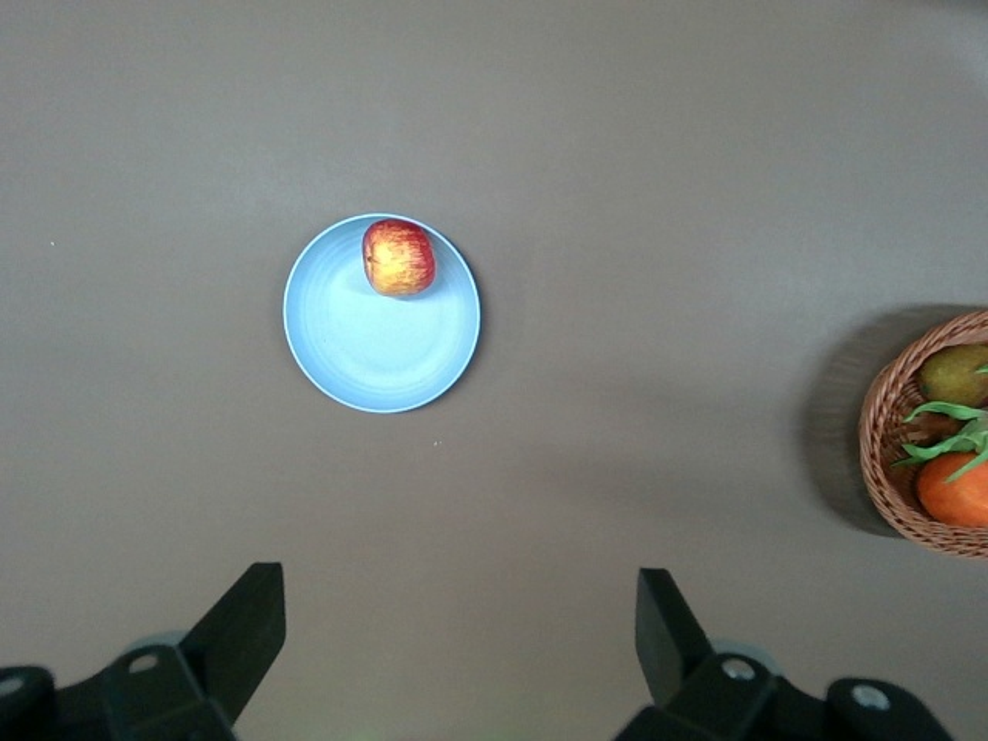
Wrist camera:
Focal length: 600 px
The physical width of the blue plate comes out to 20.1 cm.
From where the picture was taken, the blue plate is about 62.5 cm away.
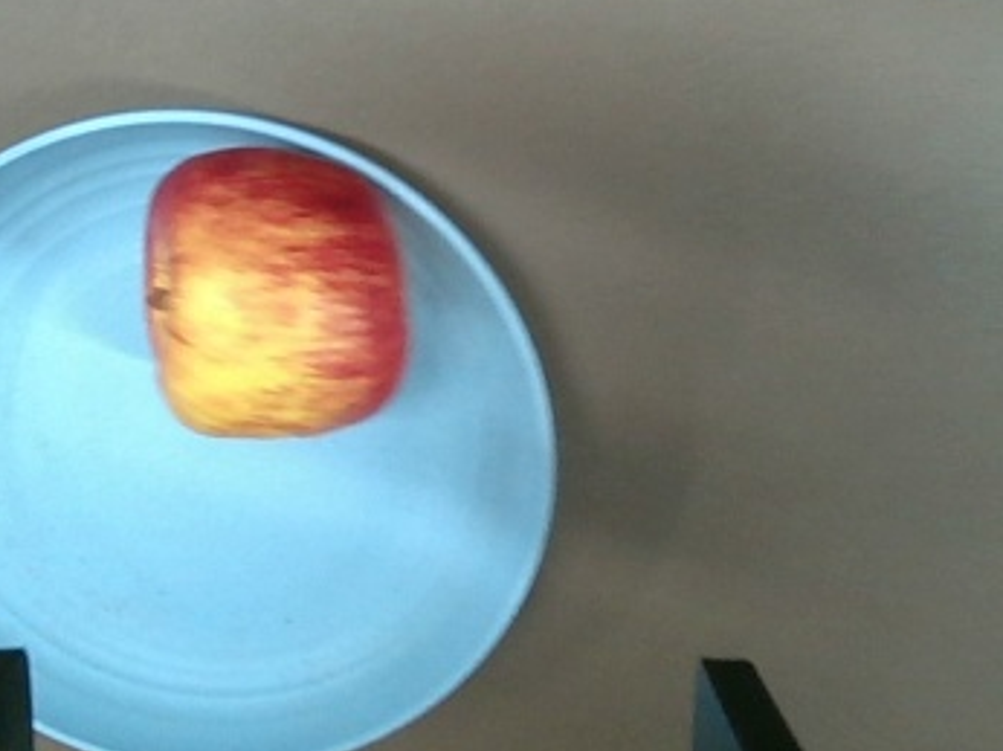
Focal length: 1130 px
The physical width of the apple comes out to 6.1 cm.
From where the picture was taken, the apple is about 25.6 cm away.
